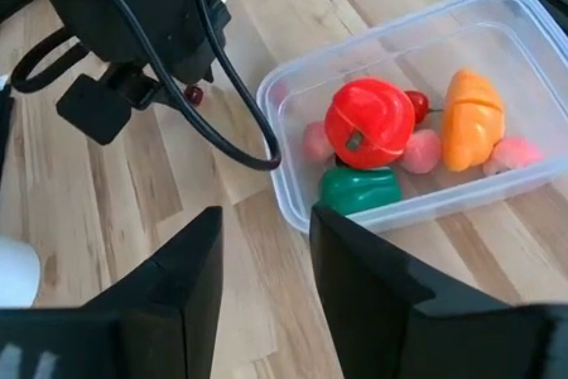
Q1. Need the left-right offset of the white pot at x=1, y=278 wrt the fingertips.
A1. Left by 220 mm.

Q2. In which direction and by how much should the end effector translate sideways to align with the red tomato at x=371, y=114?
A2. Right by 77 mm.

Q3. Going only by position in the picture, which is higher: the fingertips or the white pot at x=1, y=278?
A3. The fingertips.

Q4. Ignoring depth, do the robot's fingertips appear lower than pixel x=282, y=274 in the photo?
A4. No.

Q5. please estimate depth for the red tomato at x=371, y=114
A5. 261 mm.

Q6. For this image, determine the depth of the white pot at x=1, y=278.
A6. 366 mm.

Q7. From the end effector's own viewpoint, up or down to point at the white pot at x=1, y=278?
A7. Down.

